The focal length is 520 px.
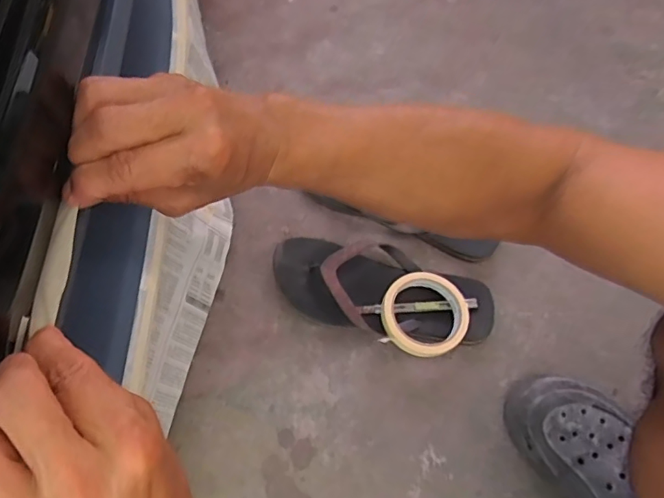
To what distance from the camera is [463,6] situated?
2.863 feet

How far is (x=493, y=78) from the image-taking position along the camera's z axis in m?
0.85

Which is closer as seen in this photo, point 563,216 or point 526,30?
point 563,216

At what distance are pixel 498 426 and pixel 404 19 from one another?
621mm

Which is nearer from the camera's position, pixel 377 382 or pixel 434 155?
pixel 434 155

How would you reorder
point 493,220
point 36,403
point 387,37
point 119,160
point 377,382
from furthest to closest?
point 387,37 → point 377,382 → point 493,220 → point 119,160 → point 36,403

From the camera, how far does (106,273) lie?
423 mm

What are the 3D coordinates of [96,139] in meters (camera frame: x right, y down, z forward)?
(-0.115, -0.053, 0.238)

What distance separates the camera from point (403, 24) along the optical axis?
0.86 metres

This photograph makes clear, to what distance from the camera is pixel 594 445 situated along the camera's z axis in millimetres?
614

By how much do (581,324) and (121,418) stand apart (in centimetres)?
62.3

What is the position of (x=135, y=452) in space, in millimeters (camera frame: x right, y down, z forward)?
(-76, 78, 195)

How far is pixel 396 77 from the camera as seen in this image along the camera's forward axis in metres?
0.79

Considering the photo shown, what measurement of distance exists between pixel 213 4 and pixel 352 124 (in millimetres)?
609

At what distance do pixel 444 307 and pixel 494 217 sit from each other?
309mm

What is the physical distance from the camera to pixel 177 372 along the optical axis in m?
0.56

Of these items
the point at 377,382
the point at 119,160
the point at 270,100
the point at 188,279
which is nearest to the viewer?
the point at 119,160

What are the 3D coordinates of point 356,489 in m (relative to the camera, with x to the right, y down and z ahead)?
(0.024, 0.270, 0.612)

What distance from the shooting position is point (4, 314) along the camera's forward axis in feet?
0.75

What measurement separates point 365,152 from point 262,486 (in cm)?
42.8

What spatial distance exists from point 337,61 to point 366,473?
0.57 m

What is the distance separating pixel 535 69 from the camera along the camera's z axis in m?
0.85

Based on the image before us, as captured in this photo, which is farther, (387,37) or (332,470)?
(387,37)
